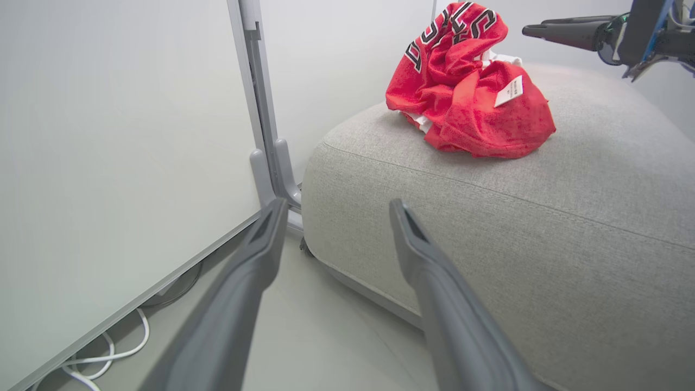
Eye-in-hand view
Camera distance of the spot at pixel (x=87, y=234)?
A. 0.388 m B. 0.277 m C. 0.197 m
A. 0.388 m
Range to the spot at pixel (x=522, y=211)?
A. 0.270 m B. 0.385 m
A. 0.270 m
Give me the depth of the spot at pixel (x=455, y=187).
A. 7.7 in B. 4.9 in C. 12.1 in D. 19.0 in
C. 12.1 in
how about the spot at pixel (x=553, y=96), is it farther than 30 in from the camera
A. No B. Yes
A. No
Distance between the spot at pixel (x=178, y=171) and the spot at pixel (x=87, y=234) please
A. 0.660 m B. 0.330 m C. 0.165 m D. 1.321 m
C. 0.165 m
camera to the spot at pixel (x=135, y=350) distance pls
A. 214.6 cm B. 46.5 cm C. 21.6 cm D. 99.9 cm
B. 46.5 cm
